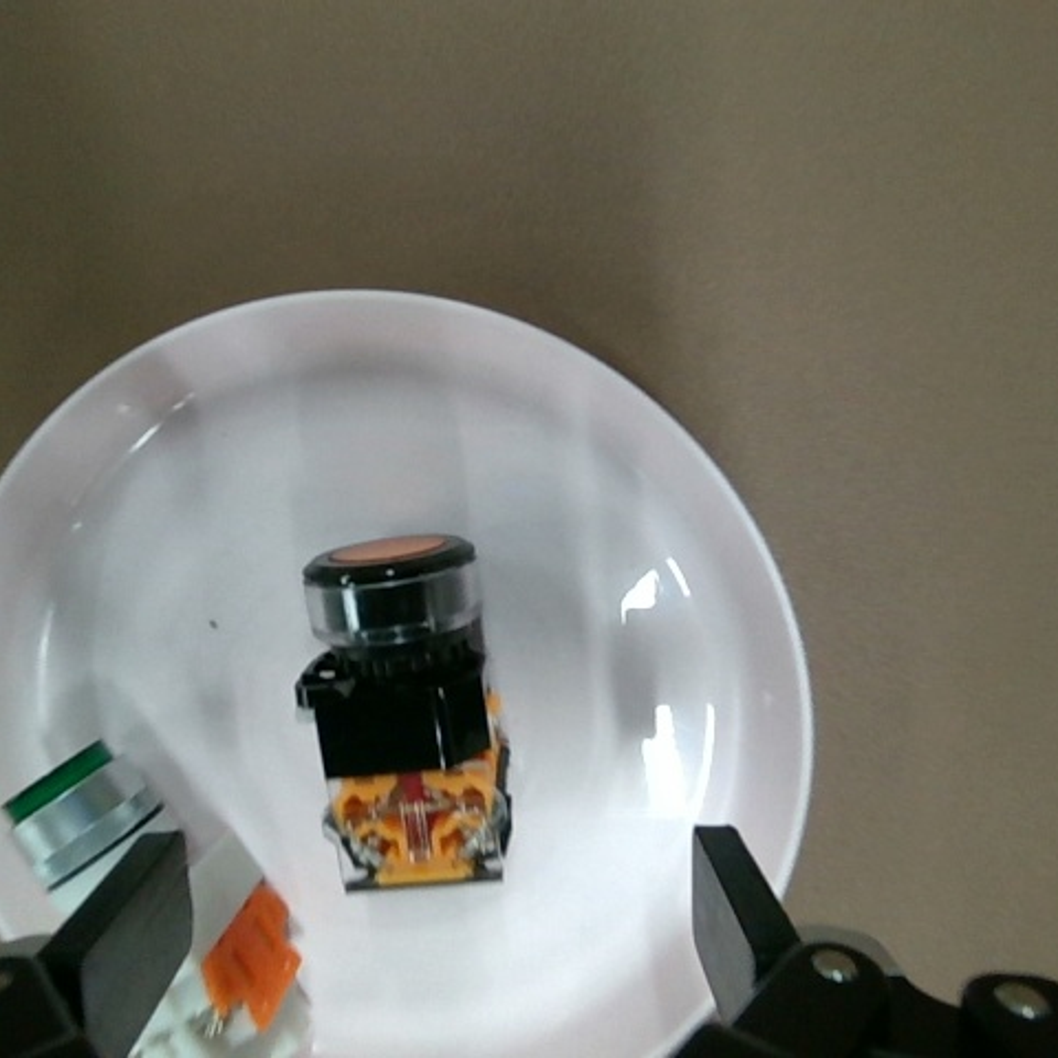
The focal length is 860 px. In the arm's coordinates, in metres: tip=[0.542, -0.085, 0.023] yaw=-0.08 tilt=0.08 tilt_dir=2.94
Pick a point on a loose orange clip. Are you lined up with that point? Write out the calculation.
Loose orange clip: pixel (254, 970)
Going straight down, the gripper lands at: (440, 842)
Gap right in the picture ≈ -0.041 m
Gap up in the picture ≈ -0.032 m
Picture right, in the arm's axes = (cos(yaw), sin(yaw)) = (cos(-0.08), sin(-0.08)) = (0.997, -0.080)
Picture up, in the arm's axes = (-sin(yaw), cos(yaw)) = (0.080, 0.997)
Move = gap right × picture right + gap up × picture up = -0.041 × (0.997, -0.080) + (-0.032) × (0.080, 0.997) = (-0.043, -0.029) m
New position = tip + move = (0.542, -0.085) + (-0.043, -0.029) = (0.499, -0.114) m
Distance to move = √((-0.043)² + (-0.029)²) = 0.052 m
Lined up (within 0.02 m)? 0.052 ≥ 0.02, so no
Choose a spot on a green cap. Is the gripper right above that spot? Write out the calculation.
Green cap: pixel (58, 783)
Going straight down, the gripper lands at: (440, 842)
Gap right in the picture ≈ -0.078 m
Gap up in the picture ≈ 0.009 m
Picture right, in the arm's axes = (cos(yaw), sin(yaw)) = (cos(-0.08), sin(-0.08)) = (0.997, -0.080)
Picture up, in the arm's axes = (-sin(yaw), cos(yaw)) = (0.080, 0.997)
Move = gap right × picture right + gap up × picture up = -0.078 × (0.997, -0.080) + 0.009 × (0.080, 0.997) = (-0.077, 0.015) m
New position = tip + move = (0.542, -0.085) + (-0.077, 0.015) = (0.465, -0.070) m
Distance to move = √((-0.077)² + 0.015²) = 0.078 m
Lined up (within 0.02 m)? 0.078 ≥ 0.02, so no
